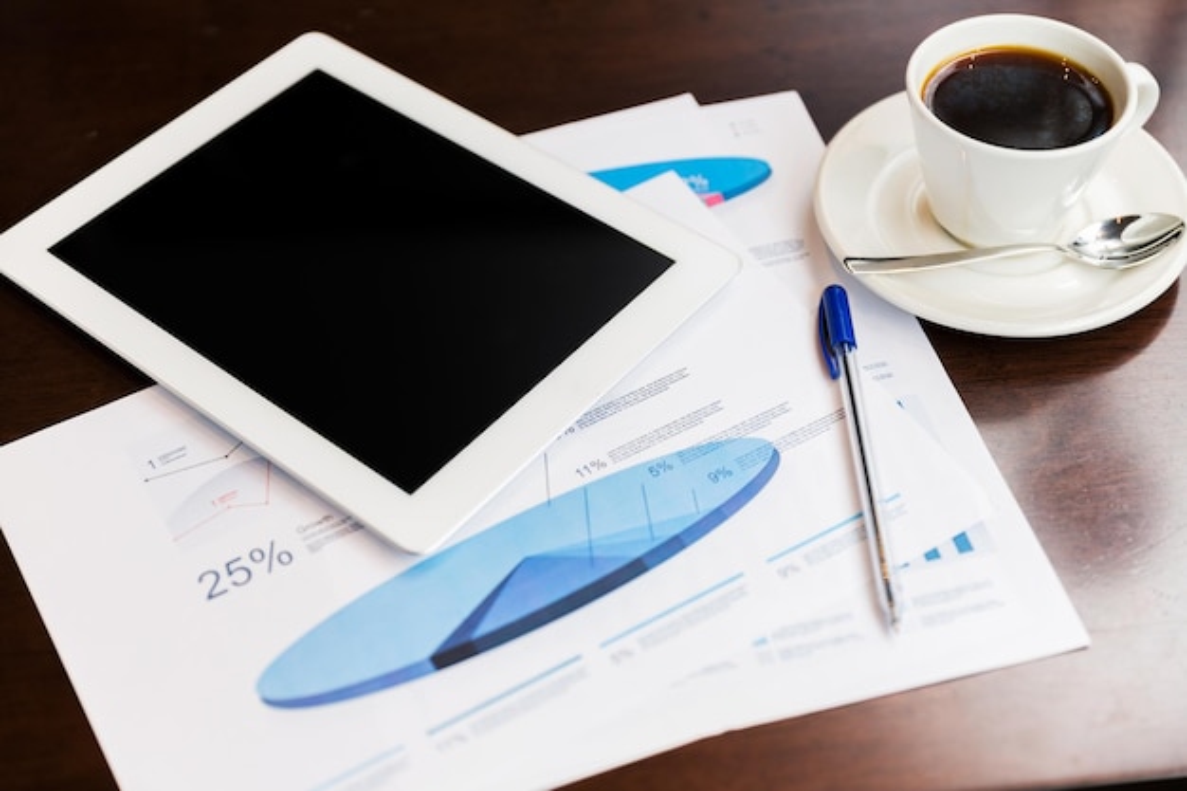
[INFO] the blue pen cap at (x=835, y=327) span across: 0.011 metres
[INFO] the blue pen cap at (x=835, y=327) z-depth: 0.615 metres
[INFO] the metal spoon at (x=1083, y=249) size along longest axis: 0.112 metres
[INFO] dist the metal spoon at (x=1083, y=249) to the blue pen cap at (x=835, y=327): 0.089 metres
[INFO] range to the white coffee cup at (x=1000, y=169): 0.596 metres
